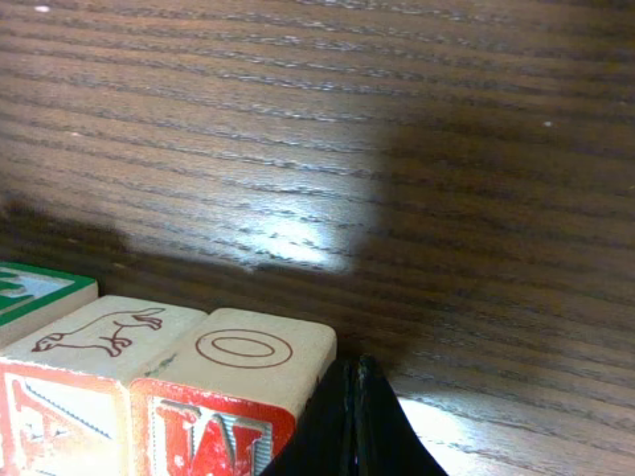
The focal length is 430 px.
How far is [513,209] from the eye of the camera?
0.259 feet

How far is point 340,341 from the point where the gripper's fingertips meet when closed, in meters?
0.011

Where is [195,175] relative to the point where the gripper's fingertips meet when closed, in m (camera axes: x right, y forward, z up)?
(-0.033, 0.001, 0.048)

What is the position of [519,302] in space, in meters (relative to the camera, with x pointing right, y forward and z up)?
(0.040, 0.083, -0.013)

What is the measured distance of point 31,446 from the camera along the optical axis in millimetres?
88

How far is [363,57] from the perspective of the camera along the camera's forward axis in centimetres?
8.0

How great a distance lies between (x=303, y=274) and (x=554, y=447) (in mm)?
66

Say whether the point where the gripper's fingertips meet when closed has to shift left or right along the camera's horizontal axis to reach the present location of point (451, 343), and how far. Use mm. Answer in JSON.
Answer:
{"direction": "right", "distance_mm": 22}

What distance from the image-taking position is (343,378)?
8.1 centimetres

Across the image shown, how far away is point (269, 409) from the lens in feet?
0.239

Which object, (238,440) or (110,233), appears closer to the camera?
(238,440)

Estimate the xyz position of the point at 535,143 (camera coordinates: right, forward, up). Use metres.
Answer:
(0.040, 0.075, 0.017)

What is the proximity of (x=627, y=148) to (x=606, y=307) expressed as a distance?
0.030 meters

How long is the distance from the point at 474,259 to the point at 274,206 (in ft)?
0.141

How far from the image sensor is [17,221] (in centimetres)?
11.2

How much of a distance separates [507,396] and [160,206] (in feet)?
0.285

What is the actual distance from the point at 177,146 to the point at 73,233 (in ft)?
0.121

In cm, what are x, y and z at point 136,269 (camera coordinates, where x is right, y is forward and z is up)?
(-4.3, 10.5, -0.7)

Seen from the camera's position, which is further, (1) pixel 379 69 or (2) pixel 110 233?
(2) pixel 110 233

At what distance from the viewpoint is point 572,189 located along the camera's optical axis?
7.5 cm

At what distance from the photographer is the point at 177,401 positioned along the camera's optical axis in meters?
0.077

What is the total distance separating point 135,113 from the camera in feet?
0.313

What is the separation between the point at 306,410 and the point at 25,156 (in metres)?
0.089
